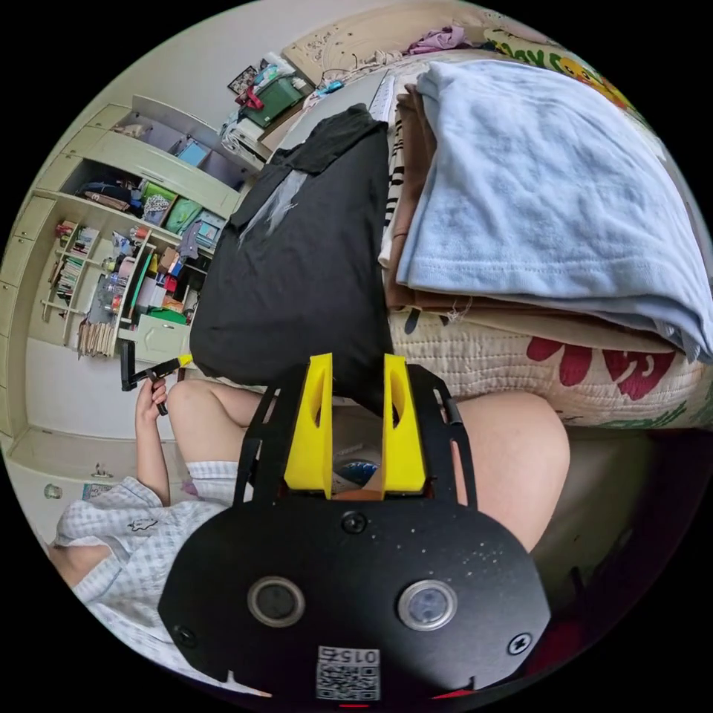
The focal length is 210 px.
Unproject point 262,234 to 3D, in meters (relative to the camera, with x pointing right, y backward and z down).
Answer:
(-0.169, -0.332, -0.238)

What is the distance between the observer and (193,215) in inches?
58.56

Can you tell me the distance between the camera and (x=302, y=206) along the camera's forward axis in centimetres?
27.7

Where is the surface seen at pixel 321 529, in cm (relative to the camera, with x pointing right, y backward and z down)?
(-0.8, -4.3, 4.3)

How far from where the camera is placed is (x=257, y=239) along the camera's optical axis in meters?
0.336

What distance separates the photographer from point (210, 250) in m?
1.700

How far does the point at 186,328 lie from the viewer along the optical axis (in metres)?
1.644

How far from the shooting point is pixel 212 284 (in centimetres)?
37.8

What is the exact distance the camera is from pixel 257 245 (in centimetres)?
32.6

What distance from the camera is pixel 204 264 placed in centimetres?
161.2

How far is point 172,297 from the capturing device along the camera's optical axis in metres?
1.717
